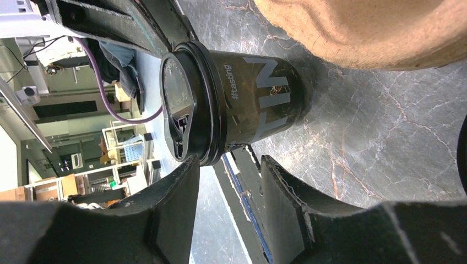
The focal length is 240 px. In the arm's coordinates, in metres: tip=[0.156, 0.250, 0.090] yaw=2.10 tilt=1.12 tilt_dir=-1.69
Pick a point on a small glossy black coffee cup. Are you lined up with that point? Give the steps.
Small glossy black coffee cup: at (232, 93)
Where the gripper would land, going straight down: (321, 136)
Gap right in the image ≈ -0.009 m
Gap up in the image ≈ 0.039 m
Image right, in the arm's axes = (cos(yaw), sin(yaw)) = (cos(2.10), sin(2.10)) = (-0.505, 0.863)
Image up, in the arm's axes = (-sin(yaw), cos(yaw)) = (-0.863, -0.505)
Move = gap right × image right + gap up × image up = -0.009 × (-0.505, 0.863) + 0.039 × (-0.863, -0.505) = (-0.029, -0.027) m
Goal = tip + move = (0.156, 0.250) + (-0.029, -0.027) = (0.127, 0.223) m
Distance to move = √((-0.029)² + (-0.027)²) = 0.040 m
Lined up (within 0.02 m)? 0.040 ≥ 0.02, so no
